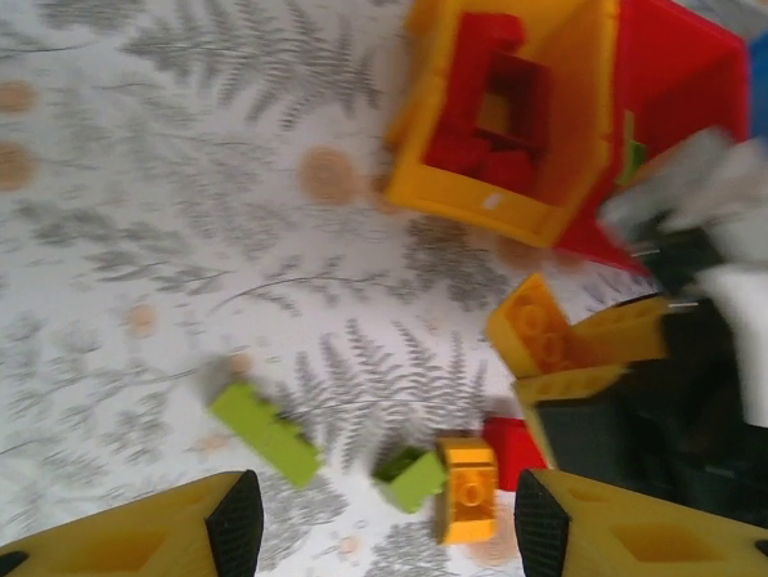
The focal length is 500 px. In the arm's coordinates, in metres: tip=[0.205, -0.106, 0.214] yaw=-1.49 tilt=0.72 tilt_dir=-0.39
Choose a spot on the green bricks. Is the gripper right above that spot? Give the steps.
Green bricks: at (265, 432)
Spot straight below the gripper: (261, 437)
Error right in the picture ≈ 0.002 m
Error up in the picture ≈ 0.002 m
Picture right, in the arm's axes = (cos(yaw), sin(yaw)) = (cos(-1.49), sin(-1.49)) = (0.081, -0.997)
Picture up, in the arm's axes = (-sin(yaw), cos(yaw)) = (0.997, 0.081)
Move = error right · picture right + error up · picture up = 0.002 · (0.081, -0.997) + 0.002 · (0.997, 0.081) = (0.002, -0.002) m
New position = tip + move = (0.205, -0.106) + (0.002, -0.002) = (0.207, -0.108) m
Length of the move = √(0.002² + (-0.002)²) = 0.003 m
Lined up (within 0.02 m)? 0.003 < 0.02, so yes
